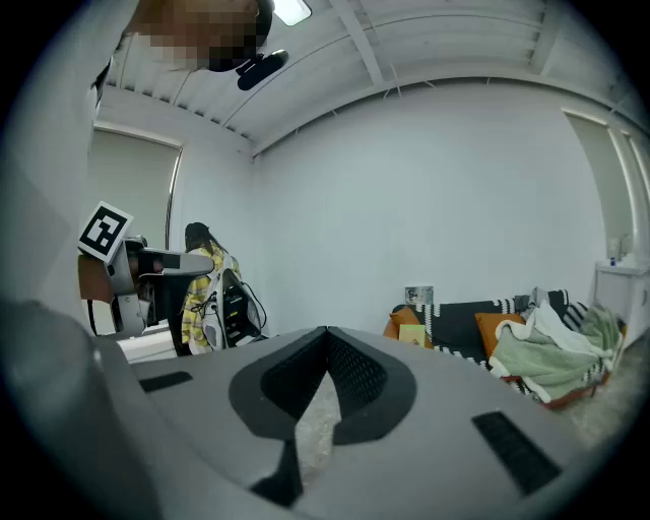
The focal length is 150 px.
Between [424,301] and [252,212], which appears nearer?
[424,301]

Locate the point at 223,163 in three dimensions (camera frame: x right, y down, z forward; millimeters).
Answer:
(-1357, -1239, 1606)

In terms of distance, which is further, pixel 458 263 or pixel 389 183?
pixel 389 183

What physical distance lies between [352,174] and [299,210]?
0.691 meters

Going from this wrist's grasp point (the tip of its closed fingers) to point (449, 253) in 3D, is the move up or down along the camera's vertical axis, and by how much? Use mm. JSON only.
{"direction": "up", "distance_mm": 80}

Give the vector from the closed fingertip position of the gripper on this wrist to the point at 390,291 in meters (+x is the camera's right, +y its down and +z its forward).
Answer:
(0.528, 0.235, 1.085)

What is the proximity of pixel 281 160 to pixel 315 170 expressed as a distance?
2.063 feet

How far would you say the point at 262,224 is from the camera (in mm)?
1959

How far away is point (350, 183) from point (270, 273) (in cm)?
141.1

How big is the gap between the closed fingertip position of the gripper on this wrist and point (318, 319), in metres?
1.549

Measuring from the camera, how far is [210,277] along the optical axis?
73.8 cm

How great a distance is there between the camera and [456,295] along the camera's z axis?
0.938 m

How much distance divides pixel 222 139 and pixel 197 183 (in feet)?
2.515

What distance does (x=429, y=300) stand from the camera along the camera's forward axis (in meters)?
1.019

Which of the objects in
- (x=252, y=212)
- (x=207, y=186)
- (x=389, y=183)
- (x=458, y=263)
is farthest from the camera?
(x=252, y=212)

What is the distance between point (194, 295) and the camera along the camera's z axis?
670mm

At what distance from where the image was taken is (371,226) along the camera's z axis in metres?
1.267

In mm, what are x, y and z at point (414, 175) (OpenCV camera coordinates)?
(720, -672, 1071)

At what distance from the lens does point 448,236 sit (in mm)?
970

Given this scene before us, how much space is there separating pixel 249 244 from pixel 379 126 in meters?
2.039

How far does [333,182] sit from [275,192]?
32.89 inches

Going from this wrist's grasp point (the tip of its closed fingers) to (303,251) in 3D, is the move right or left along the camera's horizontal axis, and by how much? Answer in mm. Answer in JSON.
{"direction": "left", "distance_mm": 249}

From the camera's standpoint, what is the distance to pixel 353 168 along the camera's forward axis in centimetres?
132.6

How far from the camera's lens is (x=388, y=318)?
1.196m

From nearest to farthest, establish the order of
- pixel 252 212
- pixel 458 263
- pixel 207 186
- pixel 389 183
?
pixel 458 263 < pixel 389 183 < pixel 207 186 < pixel 252 212

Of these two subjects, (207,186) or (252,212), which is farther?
(252,212)

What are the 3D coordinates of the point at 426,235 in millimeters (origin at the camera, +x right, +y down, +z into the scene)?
(760, -168, 1054)
